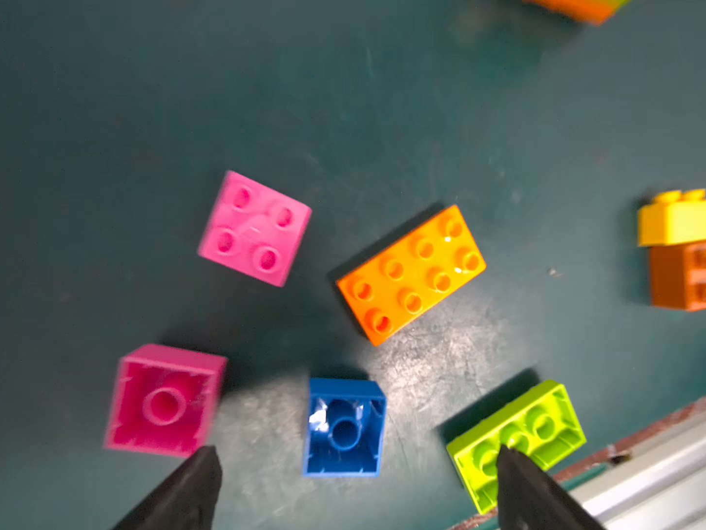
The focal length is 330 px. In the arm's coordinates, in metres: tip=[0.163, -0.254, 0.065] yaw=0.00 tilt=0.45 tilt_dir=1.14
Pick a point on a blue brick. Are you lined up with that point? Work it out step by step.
Blue brick: at (347, 404)
Where the gripper would land: (341, 409)
Error right in the image ~ 0.003 m
Error up in the image ~ 0.001 m
Image right, in the arm's axes = (cos(yaw), sin(yaw)) = (cos(0.00), sin(0.00)) = (1.000, 0.000)
Image up, in the arm's axes = (-sin(yaw), cos(yaw)) = (0.000, 1.000)
Move = error right * image right + error up * image up = 0.003 * (1.000, 0.000) + 0.001 * (0.000, 1.000) = (0.003, 0.001) m
Target = tip + move = (0.163, -0.254) + (0.003, 0.001) = (0.166, -0.253) m
Length of the move = sqrt(0.003**2 + 0.001**2) = 0.003 m
Lined up (within 0.02 m)? 0.003 < 0.02, so yes
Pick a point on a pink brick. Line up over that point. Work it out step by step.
Pink brick: at (256, 226)
Where the gripper would land: (341, 409)
Error right in the image ~ -0.032 m
Error up in the image ~ 0.070 m
Image right, in the arm's axes = (cos(yaw), sin(yaw)) = (cos(0.00), sin(0.00)) = (1.000, 0.000)
Image up, in the arm's axes = (-sin(yaw), cos(yaw)) = (0.000, 1.000)
Move = error right * image right + error up * image up = -0.032 * (1.000, 0.000) + 0.070 * (0.000, 1.000) = (-0.032, 0.070) m
Target = tip + move = (0.163, -0.254) + (-0.032, 0.070) = (0.131, -0.184) m
Length of the move = sqrt((-0.032)**2 + 0.070**2) = 0.077 m
Lined up already (within 0.02 m)? 0.077 >= 0.02, so no
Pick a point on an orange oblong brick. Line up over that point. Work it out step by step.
Orange oblong brick: at (389, 291)
Where the gripper would land: (341, 409)
Error right in the image ~ 0.024 m
Error up in the image ~ 0.045 m
Image right, in the arm's axes = (cos(yaw), sin(yaw)) = (cos(0.00), sin(0.00)) = (1.000, 0.000)
Image up, in the arm's axes = (-sin(yaw), cos(yaw)) = (0.000, 1.000)
Move = error right * image right + error up * image up = 0.024 * (1.000, 0.000) + 0.045 * (0.000, 1.000) = (0.024, 0.045) m
Target = tip + move = (0.163, -0.254) + (0.024, 0.045) = (0.187, -0.209) m
Length of the move = sqrt(0.024**2 + 0.045**2) = 0.051 m
Lined up already (within 0.02 m)? 0.051 >= 0.02, so no
